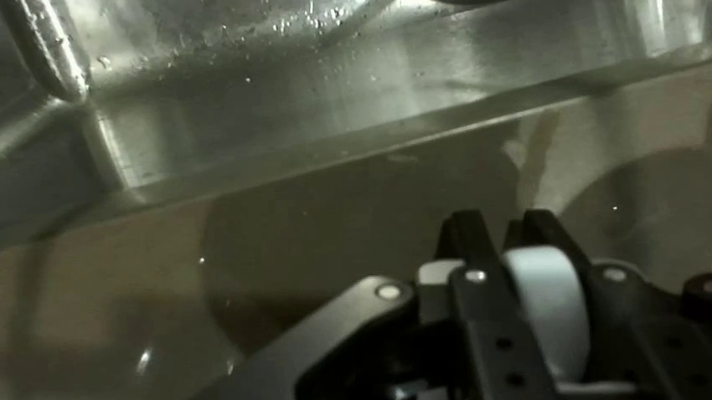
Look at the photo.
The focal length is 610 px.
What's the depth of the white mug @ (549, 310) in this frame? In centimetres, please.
12.7cm.

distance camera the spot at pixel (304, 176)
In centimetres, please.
17.1cm.

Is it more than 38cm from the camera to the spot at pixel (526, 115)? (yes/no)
No.

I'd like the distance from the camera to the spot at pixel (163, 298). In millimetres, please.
181mm.

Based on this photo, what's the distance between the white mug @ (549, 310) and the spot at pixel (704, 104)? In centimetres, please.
8.7cm.

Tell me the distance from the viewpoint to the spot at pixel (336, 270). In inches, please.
7.1in.

